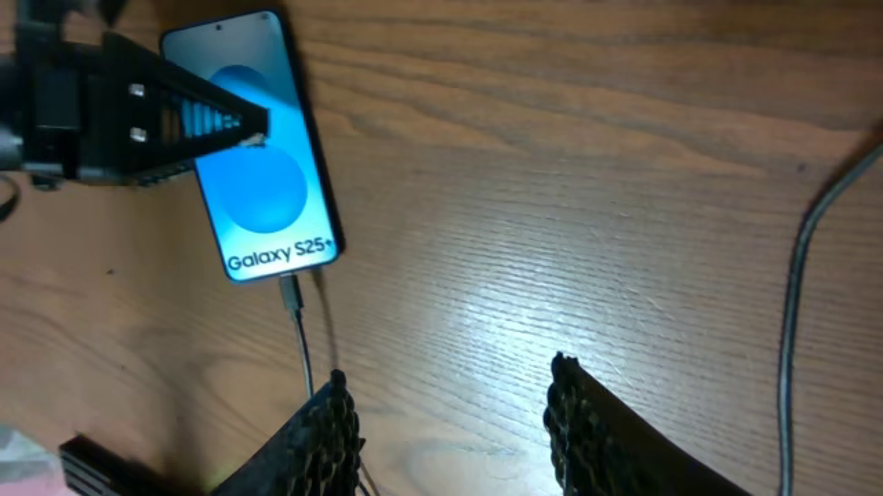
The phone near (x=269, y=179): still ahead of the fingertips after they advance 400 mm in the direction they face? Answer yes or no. no
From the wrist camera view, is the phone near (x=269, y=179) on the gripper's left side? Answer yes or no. yes
